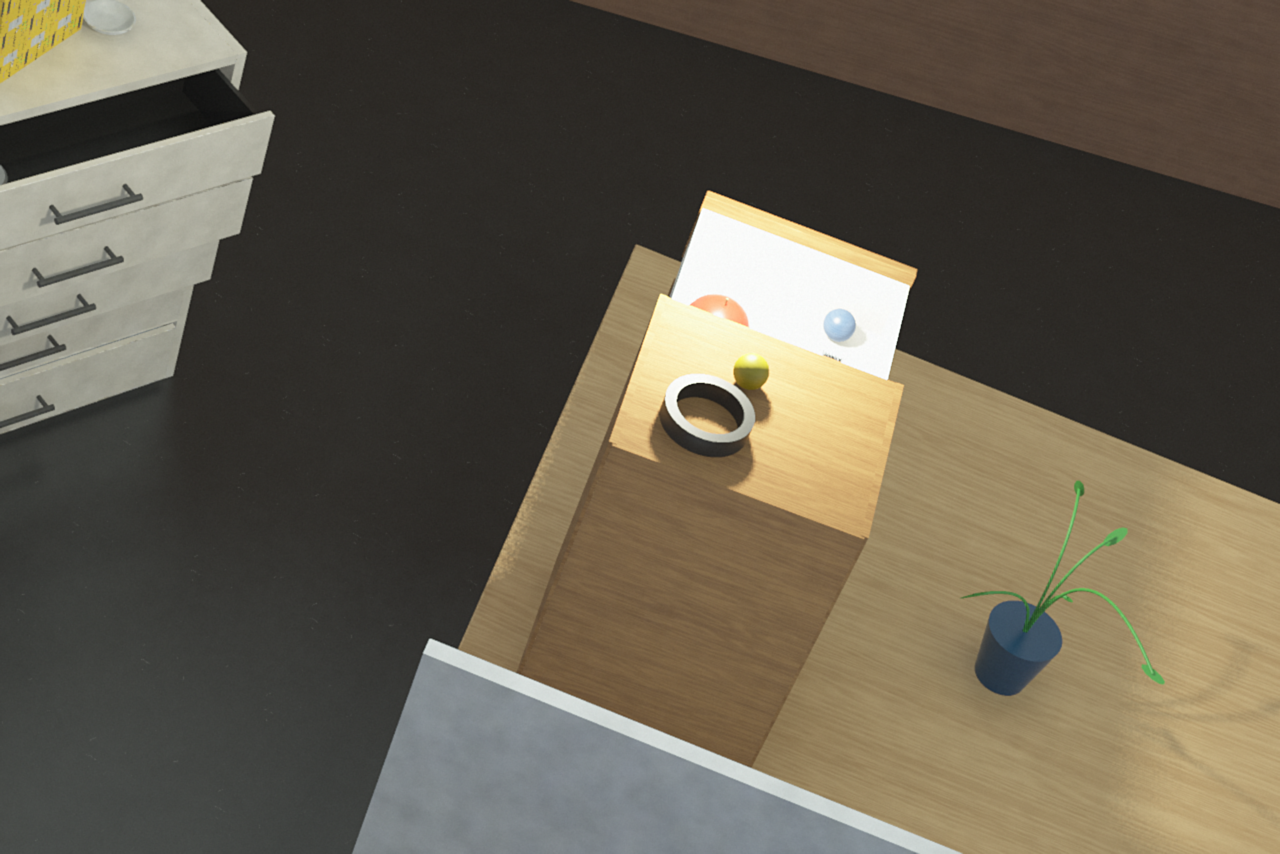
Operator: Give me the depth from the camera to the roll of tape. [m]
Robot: It's 2.83 m away.
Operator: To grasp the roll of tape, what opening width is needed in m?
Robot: 0.10 m or so.
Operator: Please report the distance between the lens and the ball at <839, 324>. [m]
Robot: That's 3.18 m.
